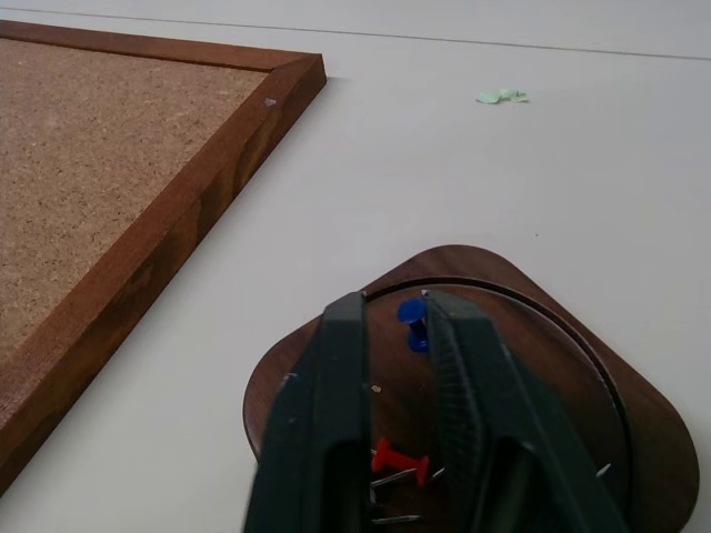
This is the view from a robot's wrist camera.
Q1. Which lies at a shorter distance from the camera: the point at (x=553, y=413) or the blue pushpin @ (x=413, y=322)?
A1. The point at (x=553, y=413)

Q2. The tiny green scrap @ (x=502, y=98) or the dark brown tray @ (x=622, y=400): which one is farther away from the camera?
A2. The tiny green scrap

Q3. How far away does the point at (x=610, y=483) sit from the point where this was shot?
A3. About 0.10 m

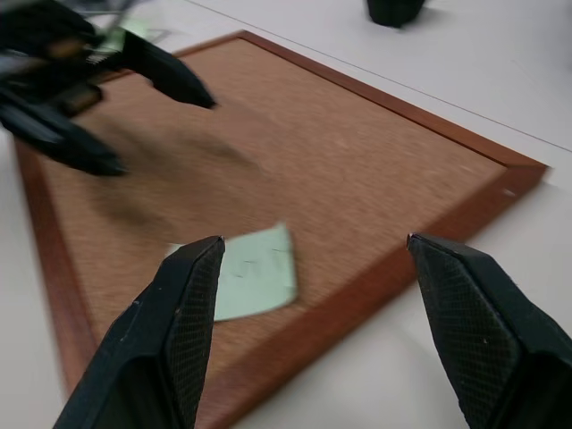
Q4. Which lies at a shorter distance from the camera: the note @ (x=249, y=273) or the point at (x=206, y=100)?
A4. The note @ (x=249, y=273)

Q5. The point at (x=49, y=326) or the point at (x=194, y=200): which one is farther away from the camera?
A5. The point at (x=194, y=200)

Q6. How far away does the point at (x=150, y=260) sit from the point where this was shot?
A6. About 0.20 m

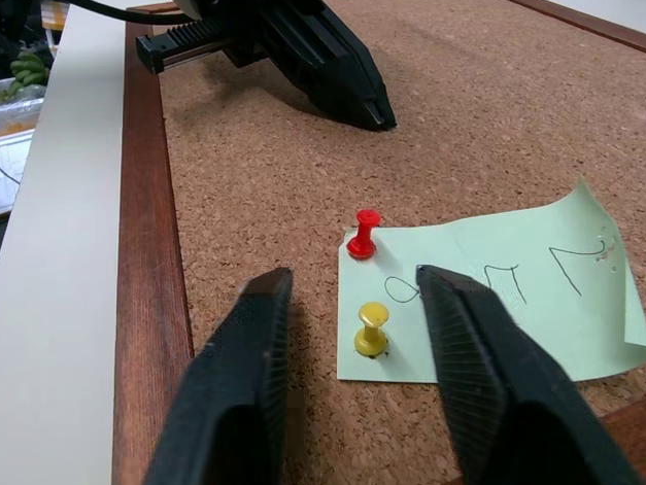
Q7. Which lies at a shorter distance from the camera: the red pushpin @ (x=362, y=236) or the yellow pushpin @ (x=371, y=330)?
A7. The yellow pushpin

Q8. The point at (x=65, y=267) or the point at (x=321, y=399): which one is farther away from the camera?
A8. The point at (x=65, y=267)

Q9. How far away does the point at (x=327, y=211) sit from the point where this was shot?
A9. About 0.13 m

